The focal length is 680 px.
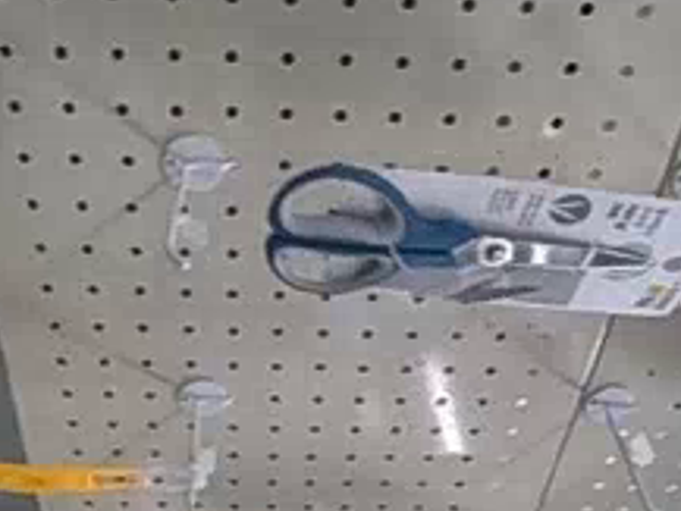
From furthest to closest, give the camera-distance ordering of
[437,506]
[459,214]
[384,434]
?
[437,506]
[384,434]
[459,214]

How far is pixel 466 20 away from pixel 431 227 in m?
0.111

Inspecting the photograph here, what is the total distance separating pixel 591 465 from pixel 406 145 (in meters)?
0.305

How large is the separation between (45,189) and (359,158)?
0.584ft

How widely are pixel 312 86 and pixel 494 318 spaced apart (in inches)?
7.53

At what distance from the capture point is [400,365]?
0.459 metres

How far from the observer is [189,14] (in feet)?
1.095

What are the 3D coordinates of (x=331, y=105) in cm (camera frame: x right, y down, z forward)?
(-0.6, -7.9, 36.4)

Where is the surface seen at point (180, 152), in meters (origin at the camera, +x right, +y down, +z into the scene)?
(-0.088, -0.056, 0.367)

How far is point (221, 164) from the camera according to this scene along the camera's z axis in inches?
14.72

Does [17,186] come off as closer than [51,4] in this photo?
No

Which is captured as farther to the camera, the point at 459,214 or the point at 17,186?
the point at 17,186

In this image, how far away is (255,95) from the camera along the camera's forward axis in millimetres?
357

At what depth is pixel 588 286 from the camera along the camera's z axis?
340 mm

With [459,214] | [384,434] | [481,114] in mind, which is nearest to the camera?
[459,214]

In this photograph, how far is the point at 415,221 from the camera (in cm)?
31.2

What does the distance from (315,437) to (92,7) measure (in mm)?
319

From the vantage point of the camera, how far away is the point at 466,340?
452mm

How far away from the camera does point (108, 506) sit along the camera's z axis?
0.514 metres

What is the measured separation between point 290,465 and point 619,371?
0.240 meters

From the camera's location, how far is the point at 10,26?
1.080 ft

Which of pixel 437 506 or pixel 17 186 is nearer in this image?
pixel 17 186

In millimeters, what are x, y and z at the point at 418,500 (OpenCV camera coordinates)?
(60, 193, 534)
